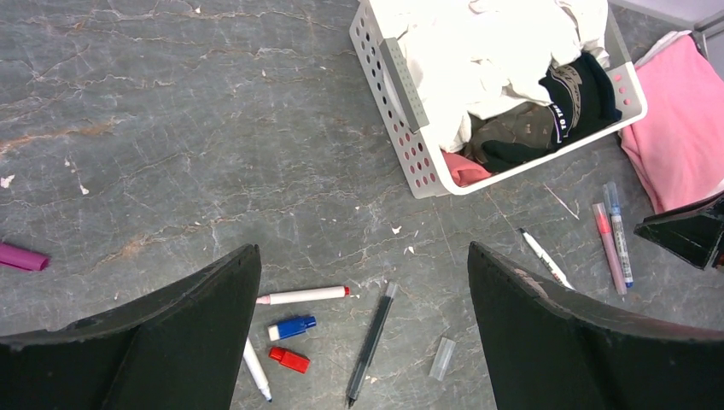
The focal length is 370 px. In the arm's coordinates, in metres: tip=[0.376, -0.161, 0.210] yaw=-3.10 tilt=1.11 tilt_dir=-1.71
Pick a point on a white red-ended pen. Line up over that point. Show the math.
White red-ended pen: pixel (333, 292)
Where the gripper would land: (289, 268)
Error right in the image ≈ 0.039 m
Error up in the image ≈ -0.022 m
Image right, in the arm's axes = (cos(yaw), sin(yaw)) = (cos(-3.10), sin(-3.10)) = (-0.999, -0.042)
Image up, in the arm's axes = (-sin(yaw), cos(yaw)) = (0.042, -0.999)
Move = error right × image right + error up × image up = 0.039 × (-0.999, -0.042) + (-0.022) × (0.042, -0.999) = (-0.040, 0.020) m
Target = tip + move = (0.376, -0.161) + (-0.040, 0.020) = (0.336, -0.141) m
Distance to move = √((-0.040)² + 0.020²) = 0.045 m
Lined up to begin with (within 0.02 m)? 0.045 ≥ 0.02, so no
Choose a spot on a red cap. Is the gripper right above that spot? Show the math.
Red cap: pixel (293, 360)
Where the gripper would land: (289, 268)
Error right in the image ≈ 0.005 m
Error up in the image ≈ -0.077 m
Image right, in the arm's axes = (cos(yaw), sin(yaw)) = (cos(-3.10), sin(-3.10)) = (-0.999, -0.042)
Image up, in the arm's axes = (-sin(yaw), cos(yaw)) = (0.042, -0.999)
Move = error right × image right + error up × image up = 0.005 × (-0.999, -0.042) + (-0.077) × (0.042, -0.999) = (-0.008, 0.077) m
Target = tip + move = (0.376, -0.161) + (-0.008, 0.077) = (0.368, -0.084) m
Distance to move = √((-0.008)² + 0.077²) = 0.077 m
Lined up (within 0.02 m)? 0.077 ≥ 0.02, so no
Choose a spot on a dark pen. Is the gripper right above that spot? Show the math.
Dark pen: pixel (385, 302)
Where the gripper would land: (289, 268)
Error right in the image ≈ 0.092 m
Error up in the image ≈ -0.033 m
Image right, in the arm's axes = (cos(yaw), sin(yaw)) = (cos(-3.10), sin(-3.10)) = (-0.999, -0.042)
Image up, in the arm's axes = (-sin(yaw), cos(yaw)) = (0.042, -0.999)
Move = error right × image right + error up × image up = 0.092 × (-0.999, -0.042) + (-0.033) × (0.042, -0.999) = (-0.093, 0.029) m
Target = tip + move = (0.376, -0.161) + (-0.093, 0.029) = (0.283, -0.132) m
Distance to move = √((-0.093)² + 0.029²) = 0.097 m
Lined up (within 0.02 m)? 0.097 ≥ 0.02, so no
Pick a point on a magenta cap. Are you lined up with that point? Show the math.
Magenta cap: pixel (21, 260)
Where the gripper would land: (289, 268)
Error right in the image ≈ -0.190 m
Error up in the image ≈ 0.003 m
Image right, in the arm's axes = (cos(yaw), sin(yaw)) = (cos(-3.10), sin(-3.10)) = (-0.999, -0.042)
Image up, in the arm's axes = (-sin(yaw), cos(yaw)) = (0.042, -0.999)
Move = error right × image right + error up × image up = -0.190 × (-0.999, -0.042) + 0.003 × (0.042, -0.999) = (0.190, 0.005) m
Target = tip + move = (0.376, -0.161) + (0.190, 0.005) = (0.566, -0.156) m
Distance to move = √(0.190² + 0.005²) = 0.190 m
Lined up (within 0.02 m)? 0.190 ≥ 0.02, so no
